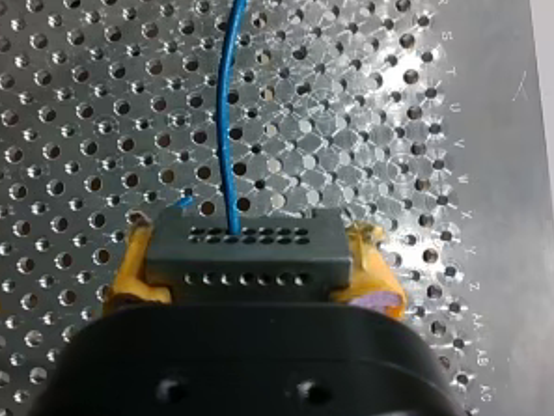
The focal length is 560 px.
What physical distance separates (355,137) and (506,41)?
106mm

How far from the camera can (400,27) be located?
333 mm

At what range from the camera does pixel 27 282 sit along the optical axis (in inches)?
11.94

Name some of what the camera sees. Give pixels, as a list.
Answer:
- blue cable (224, 103)
- dark grey connector (245, 237)

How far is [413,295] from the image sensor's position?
33.0cm

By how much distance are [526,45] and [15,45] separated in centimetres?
29.6

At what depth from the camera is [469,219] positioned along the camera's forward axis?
33.0cm

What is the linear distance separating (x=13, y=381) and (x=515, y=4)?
1.172 feet

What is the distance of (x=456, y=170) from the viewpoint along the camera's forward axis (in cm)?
33.1

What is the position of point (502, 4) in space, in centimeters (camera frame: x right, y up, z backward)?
(13.2, 11.9, -34.0)

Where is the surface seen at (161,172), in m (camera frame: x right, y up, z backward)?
(-0.066, 0.020, -0.317)

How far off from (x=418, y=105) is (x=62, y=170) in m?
0.208

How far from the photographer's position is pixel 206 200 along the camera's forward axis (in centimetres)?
31.6

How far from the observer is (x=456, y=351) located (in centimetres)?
33.2

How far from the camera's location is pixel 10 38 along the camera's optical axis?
0.317 m
